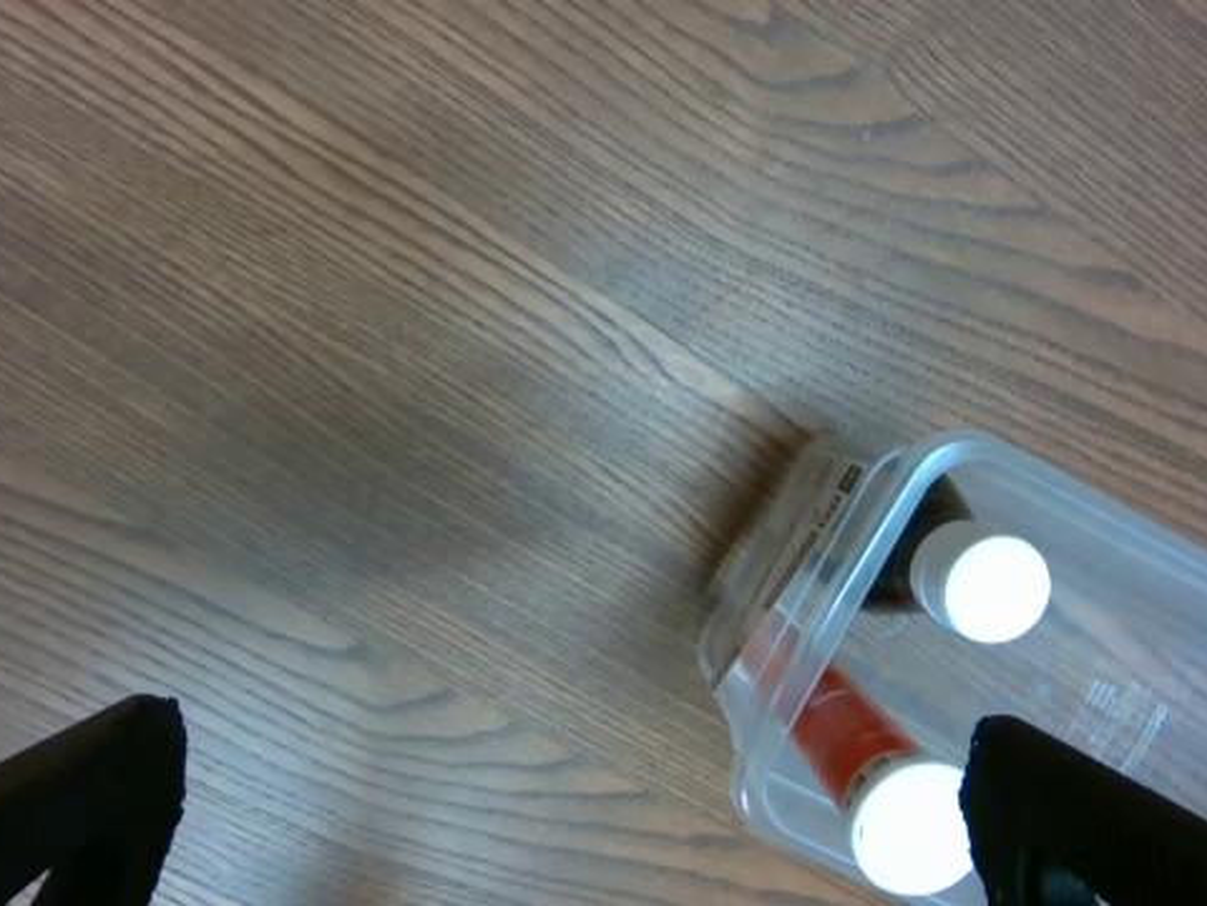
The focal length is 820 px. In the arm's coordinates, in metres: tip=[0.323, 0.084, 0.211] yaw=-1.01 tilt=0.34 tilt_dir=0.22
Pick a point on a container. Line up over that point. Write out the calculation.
Container: pixel (1072, 668)
Spot straight below the gripper: (501, 468)
Error right in the picture ~ 0.245 m
Error up in the picture ~ -0.089 m
Picture right, in the arm's axes = (cos(yaw), sin(yaw)) = (cos(-1.01), sin(-1.01)) = (0.532, -0.847)
Picture up, in the arm's axes = (-sin(yaw), cos(yaw)) = (0.847, 0.532)
Move = error right * picture right + error up * picture up = 0.245 * (0.532, -0.847) + (-0.089) * (0.847, 0.532) = (0.055, -0.255) m
Target = tip + move = (0.323, 0.084) + (0.055, -0.255) = (0.378, -0.171) m
Length of the move = sqrt(0.055**2 + (-0.255)**2) = 0.261 m
Lined up to begin with (within 0.02 m)? 0.261 >= 0.02, so no
